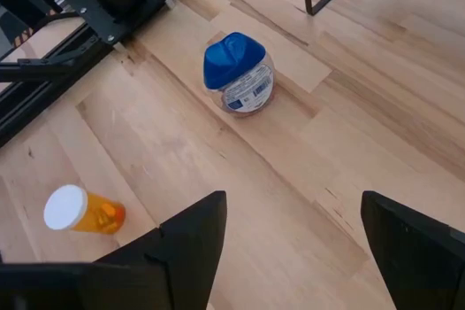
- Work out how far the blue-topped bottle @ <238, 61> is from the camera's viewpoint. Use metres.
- Estimated at 0.272 metres.
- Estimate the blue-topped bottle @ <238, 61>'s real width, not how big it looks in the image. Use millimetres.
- Around 74 millimetres, I'd say.
